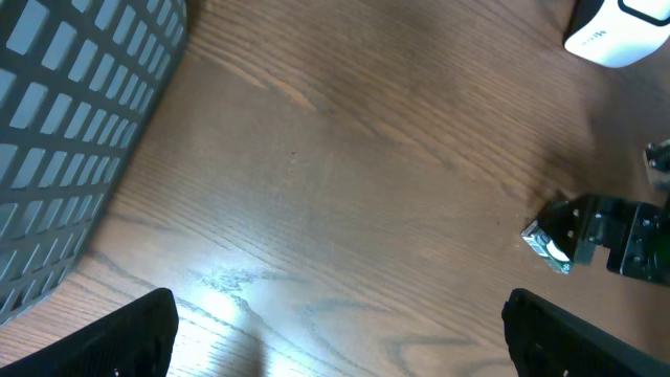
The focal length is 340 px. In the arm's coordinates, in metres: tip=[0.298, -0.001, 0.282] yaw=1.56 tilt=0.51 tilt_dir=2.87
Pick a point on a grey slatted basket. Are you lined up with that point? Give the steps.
Grey slatted basket: at (91, 51)
Going straight down, the gripper lands at: (299, 228)
Gap right in the image ≈ -0.136 m
Gap up in the image ≈ 0.122 m
Image right, in the arm's axes = (cos(yaw), sin(yaw)) = (cos(1.56), sin(1.56)) = (0.011, 1.000)
Image up, in the arm's axes = (-sin(yaw), cos(yaw)) = (-1.000, 0.011)
Move = gap right × image right + gap up × image up = -0.136 × (0.011, 1.000) + 0.122 × (-1.000, 0.011) = (-0.123, -0.135) m
New position = tip + move = (0.298, -0.001) + (-0.123, -0.135) = (0.175, -0.136) m
Length of the move = √((-0.123)² + (-0.135)²) = 0.183 m
Lined up (within 0.02 m)? 0.183 ≥ 0.02, so no
